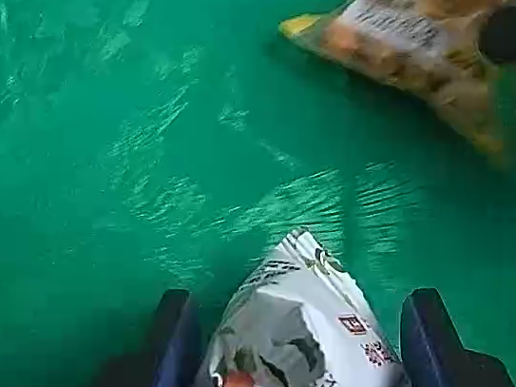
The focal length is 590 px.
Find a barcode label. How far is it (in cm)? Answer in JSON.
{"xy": [409, 31], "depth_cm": 20.3}
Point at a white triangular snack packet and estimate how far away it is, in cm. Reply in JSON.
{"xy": [297, 383], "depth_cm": 9.1}
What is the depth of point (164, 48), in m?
0.197
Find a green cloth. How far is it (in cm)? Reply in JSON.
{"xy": [97, 125], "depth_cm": 16.9}
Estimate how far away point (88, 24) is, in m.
0.194
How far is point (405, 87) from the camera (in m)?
0.203
